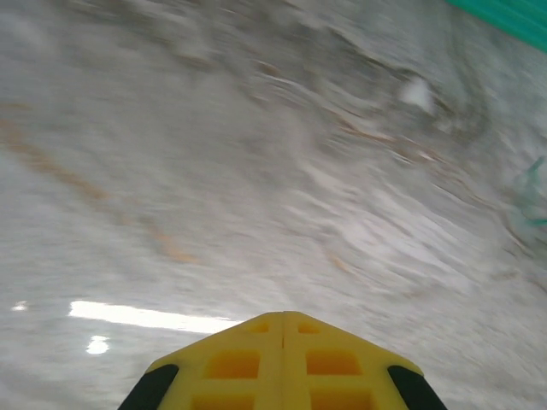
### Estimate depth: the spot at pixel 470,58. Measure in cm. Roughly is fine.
21cm.

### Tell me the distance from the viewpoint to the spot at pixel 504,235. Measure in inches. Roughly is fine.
9in.

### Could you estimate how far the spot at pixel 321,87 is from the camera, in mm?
184mm.

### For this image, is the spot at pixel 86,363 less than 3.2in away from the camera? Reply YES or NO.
NO.

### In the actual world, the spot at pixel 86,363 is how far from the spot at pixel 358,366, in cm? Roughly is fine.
16cm.

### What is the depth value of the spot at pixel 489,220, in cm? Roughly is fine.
23cm.

